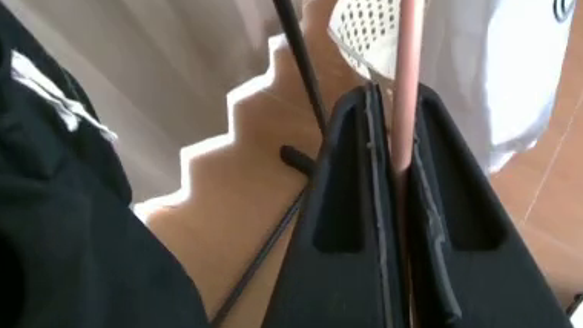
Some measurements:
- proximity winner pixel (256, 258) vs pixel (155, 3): pixel (155, 3)
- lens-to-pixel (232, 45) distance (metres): 1.31
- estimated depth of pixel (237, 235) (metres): 1.31
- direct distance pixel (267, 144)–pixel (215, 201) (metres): 0.20
